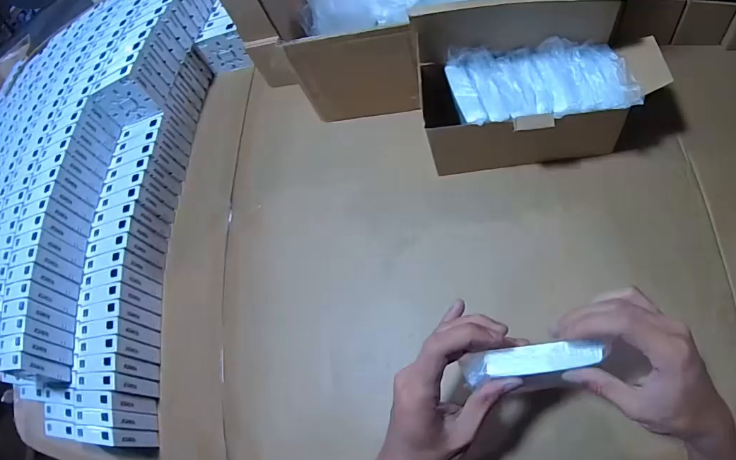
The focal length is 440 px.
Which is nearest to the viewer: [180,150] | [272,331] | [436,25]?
[436,25]

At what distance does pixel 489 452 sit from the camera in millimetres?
372

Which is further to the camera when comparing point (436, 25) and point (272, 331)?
point (272, 331)

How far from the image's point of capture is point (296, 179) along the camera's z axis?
0.566m

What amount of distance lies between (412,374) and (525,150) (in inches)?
11.52

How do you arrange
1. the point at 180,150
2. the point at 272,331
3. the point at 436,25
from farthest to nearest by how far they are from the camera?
the point at 180,150 > the point at 272,331 > the point at 436,25

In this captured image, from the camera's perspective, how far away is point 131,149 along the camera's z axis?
1.859 feet

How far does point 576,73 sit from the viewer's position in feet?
1.293

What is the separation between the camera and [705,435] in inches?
8.49

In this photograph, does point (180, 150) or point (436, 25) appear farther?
point (180, 150)

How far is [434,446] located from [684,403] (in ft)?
0.596

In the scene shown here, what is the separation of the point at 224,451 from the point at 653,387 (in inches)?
18.08

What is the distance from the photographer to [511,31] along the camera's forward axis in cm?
41.2

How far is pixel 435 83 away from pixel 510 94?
9.4 cm

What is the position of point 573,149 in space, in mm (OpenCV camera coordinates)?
(230, -93, 449)

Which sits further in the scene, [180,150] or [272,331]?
[180,150]

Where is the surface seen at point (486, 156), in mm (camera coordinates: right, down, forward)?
(130, -82, 469)

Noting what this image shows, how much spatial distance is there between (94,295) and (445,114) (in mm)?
500

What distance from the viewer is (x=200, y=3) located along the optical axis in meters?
0.611

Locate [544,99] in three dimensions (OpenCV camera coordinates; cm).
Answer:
(17.1, -13.3, 39.6)

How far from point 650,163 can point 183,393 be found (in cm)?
64.7

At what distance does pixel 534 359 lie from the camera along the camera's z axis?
283 millimetres

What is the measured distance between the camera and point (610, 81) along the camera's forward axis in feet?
1.245
